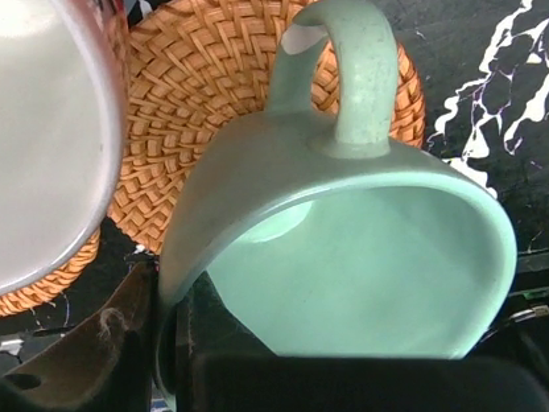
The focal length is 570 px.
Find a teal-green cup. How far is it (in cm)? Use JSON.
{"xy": [350, 250], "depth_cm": 16.9}
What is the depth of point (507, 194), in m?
0.206
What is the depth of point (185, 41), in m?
0.157
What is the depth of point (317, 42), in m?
0.122
